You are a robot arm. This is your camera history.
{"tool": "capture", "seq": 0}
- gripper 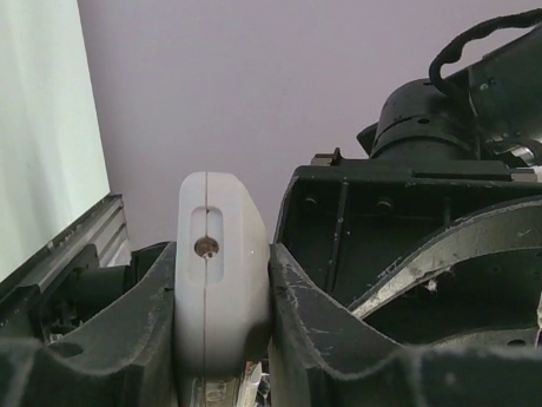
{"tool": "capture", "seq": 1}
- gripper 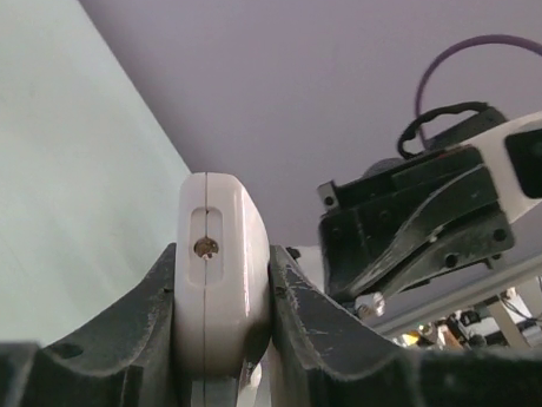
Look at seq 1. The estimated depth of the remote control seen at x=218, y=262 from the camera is 10.4 centimeters.
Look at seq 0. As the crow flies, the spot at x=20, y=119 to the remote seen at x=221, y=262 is 43.9 centimeters.
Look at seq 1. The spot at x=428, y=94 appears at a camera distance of 78.3 centimeters.
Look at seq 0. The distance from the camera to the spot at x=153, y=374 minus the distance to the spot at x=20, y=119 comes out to -38.9 centimeters.
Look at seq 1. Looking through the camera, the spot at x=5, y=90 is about 52.6 centimeters away.
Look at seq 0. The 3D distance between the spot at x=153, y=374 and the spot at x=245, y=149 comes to 73.7 centimeters.
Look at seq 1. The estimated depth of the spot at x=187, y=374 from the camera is 10.1 centimeters.
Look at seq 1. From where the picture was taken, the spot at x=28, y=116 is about 54.0 centimeters away.
